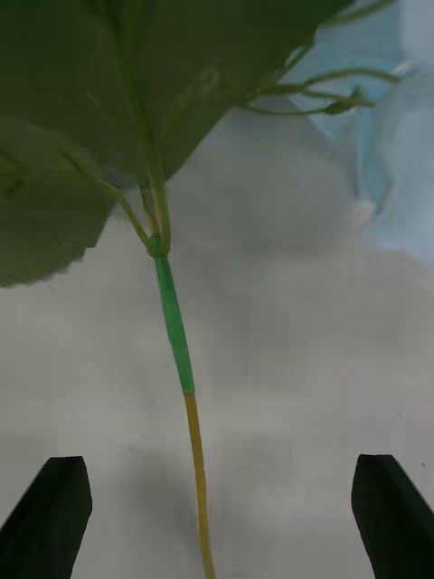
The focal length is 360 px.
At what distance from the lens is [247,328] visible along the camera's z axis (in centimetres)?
12.7

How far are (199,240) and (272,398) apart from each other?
6.3cm

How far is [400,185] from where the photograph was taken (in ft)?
0.402

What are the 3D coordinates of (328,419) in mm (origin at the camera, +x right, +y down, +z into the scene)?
(42, 47, 129)

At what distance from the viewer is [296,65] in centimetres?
12.2

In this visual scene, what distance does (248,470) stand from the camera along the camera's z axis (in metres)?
0.131

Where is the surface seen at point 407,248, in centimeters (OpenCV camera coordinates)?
(6.8, -1.5, 12.4)

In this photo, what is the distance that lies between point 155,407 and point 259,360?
42 millimetres

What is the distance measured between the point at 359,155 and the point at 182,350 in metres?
0.093

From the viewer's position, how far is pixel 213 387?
12.9 cm

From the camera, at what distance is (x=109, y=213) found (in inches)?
4.97

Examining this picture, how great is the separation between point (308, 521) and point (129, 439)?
0.074m

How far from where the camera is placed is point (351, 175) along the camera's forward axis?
12.3 cm

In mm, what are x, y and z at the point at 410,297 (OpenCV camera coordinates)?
(70, 2, 125)

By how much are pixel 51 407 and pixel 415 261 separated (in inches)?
5.60

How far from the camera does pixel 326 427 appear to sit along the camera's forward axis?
12.9cm

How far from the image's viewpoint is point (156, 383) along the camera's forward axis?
0.428 feet

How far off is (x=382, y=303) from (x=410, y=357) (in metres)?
0.022
